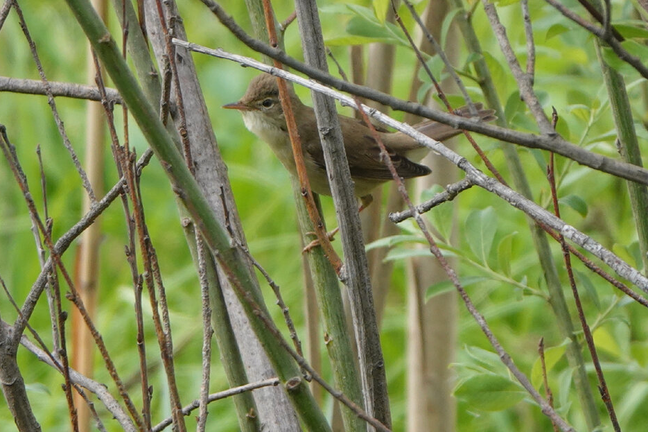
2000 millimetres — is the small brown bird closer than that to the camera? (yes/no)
Yes
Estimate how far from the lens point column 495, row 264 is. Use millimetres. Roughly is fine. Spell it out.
Four hundred forty-three millimetres
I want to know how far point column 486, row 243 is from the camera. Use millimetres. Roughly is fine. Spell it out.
Four hundred forty-one millimetres
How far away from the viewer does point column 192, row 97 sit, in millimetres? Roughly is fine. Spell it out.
Four hundred four millimetres
